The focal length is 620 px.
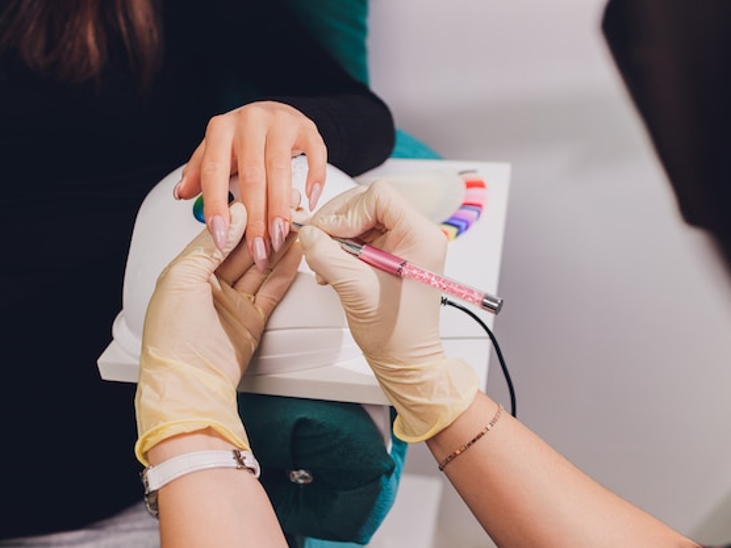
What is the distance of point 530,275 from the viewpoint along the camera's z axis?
103cm

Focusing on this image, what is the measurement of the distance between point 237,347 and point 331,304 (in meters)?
0.09

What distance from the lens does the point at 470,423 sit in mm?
528

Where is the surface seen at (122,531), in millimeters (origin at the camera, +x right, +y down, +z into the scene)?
(-258, 274, 660)

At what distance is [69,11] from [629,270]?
0.87m

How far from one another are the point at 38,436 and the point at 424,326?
42 cm

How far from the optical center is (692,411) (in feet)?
3.33

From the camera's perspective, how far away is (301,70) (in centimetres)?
79

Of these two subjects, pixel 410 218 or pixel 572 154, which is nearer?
pixel 410 218

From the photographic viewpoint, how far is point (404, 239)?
513 millimetres

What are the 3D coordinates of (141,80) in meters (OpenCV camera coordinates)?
(-0.28, -0.24, 0.76)

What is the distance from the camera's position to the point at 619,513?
51cm

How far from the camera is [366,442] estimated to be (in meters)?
0.57

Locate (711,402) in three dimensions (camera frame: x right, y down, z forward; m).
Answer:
(0.56, 0.21, 0.99)

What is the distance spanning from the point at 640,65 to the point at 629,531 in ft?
2.01

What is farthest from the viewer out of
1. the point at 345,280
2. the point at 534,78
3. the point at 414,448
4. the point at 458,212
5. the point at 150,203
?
the point at 414,448

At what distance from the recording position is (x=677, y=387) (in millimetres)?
1009

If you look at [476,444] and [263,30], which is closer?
[476,444]

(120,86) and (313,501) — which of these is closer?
(313,501)

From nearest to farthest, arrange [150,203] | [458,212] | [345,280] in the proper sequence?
1. [345,280]
2. [150,203]
3. [458,212]

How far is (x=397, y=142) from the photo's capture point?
903mm

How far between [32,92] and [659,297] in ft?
3.04

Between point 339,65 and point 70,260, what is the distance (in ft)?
1.37
